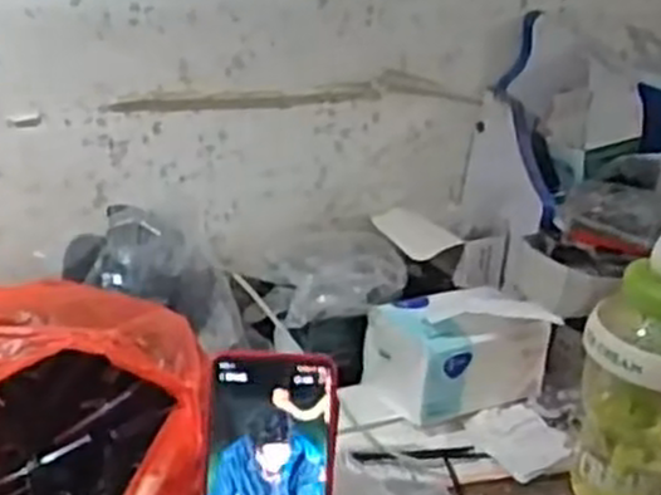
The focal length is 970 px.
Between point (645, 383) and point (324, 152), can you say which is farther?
point (324, 152)

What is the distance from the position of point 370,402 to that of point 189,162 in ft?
0.918

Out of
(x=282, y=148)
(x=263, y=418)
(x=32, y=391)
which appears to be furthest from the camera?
(x=282, y=148)

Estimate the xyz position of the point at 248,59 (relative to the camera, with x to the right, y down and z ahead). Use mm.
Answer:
(-75, -171, 880)

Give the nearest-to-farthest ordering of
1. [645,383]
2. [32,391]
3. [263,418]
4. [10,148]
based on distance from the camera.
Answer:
[263,418] < [32,391] < [645,383] < [10,148]

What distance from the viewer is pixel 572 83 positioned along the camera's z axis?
106.0cm

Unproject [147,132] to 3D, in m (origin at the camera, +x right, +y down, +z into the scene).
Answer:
(-0.165, -0.104, 0.869)

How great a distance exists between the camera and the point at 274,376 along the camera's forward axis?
0.573 m

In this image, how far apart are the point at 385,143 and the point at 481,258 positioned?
0.155 m

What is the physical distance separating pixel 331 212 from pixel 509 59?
0.807 feet

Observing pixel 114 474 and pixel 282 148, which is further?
pixel 282 148

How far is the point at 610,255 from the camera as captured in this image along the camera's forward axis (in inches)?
35.62

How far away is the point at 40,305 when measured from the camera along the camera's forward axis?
2.117 ft

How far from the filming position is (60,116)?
0.828m

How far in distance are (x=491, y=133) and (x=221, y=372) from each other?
53.8 centimetres

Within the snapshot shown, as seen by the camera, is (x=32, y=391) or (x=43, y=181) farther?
(x=43, y=181)

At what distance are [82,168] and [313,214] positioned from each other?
0.260m

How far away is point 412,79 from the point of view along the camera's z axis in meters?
0.976

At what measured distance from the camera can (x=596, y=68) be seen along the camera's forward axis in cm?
105.5

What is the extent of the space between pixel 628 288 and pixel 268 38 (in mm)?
385

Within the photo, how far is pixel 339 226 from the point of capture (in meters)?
1.028

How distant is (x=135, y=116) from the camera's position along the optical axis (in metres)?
0.858

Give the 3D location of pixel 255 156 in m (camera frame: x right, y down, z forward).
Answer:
(-0.072, -0.088, 0.931)
